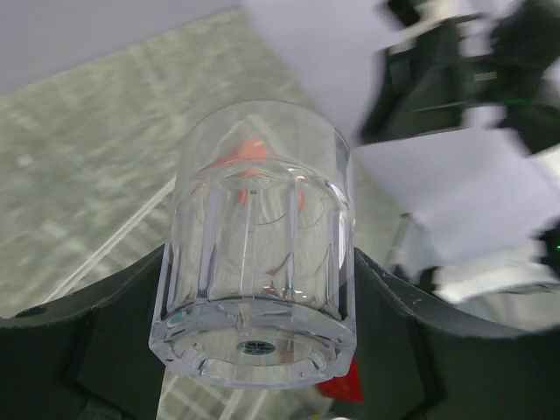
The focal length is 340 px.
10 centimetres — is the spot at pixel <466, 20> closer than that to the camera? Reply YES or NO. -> NO
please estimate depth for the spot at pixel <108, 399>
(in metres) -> 0.08 metres
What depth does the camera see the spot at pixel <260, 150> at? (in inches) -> 5 inches
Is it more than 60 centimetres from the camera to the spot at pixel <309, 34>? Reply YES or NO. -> YES
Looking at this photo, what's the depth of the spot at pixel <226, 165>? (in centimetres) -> 11 centimetres
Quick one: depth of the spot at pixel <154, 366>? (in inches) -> 5 inches
